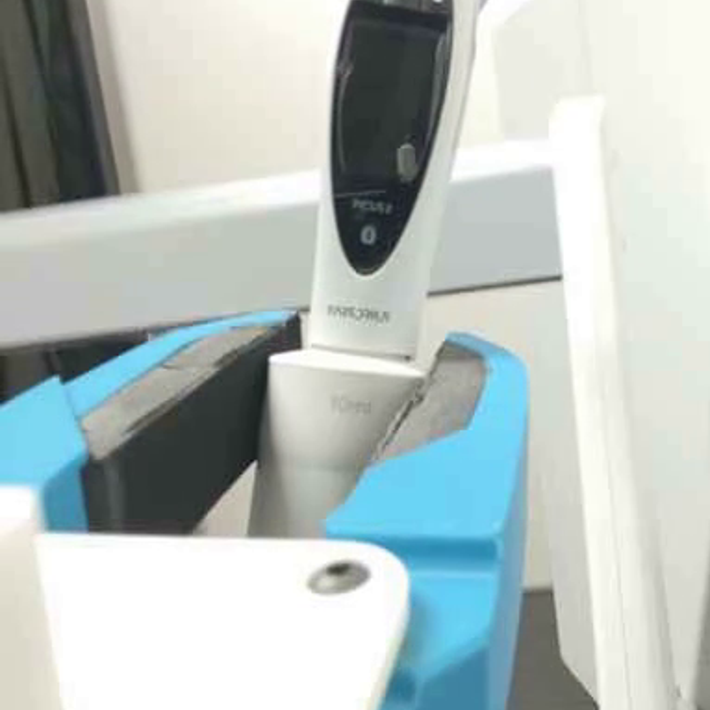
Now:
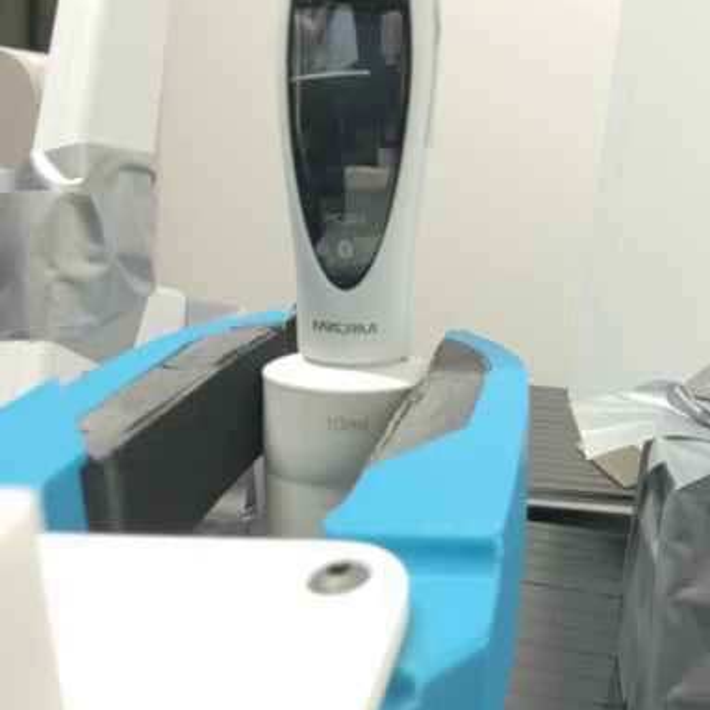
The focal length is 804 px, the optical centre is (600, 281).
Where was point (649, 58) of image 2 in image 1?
[549, 309]
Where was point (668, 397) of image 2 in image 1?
out of view
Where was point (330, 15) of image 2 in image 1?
moved
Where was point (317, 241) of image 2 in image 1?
moved
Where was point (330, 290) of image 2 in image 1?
moved
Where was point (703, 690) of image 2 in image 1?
out of view
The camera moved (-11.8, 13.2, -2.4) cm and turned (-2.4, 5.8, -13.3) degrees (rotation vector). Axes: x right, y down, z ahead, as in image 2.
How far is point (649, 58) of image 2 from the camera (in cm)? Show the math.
Match in image 1: (549, 309)
Lens distortion: small
With the camera's turn undone = (549, 309) rotated by (2.4, -5.8, 13.3) degrees = (466, 254)
Shift in y = 254 - 58 = 196 px
Pixels from centre = 254 - 281 = -27 px
Depth = (focal length * move down - pixels from centre * move ahead) / shift = (804 * 13.2 - (-27) * (-2.4)) / 196 = (10612.8 - 64.8) / 196 = 10548 / 196 = 53.8 cm
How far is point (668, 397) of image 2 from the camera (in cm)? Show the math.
Match in image 1: out of view, so can't triangulate
Depth by eye ≈ 37.1 cm
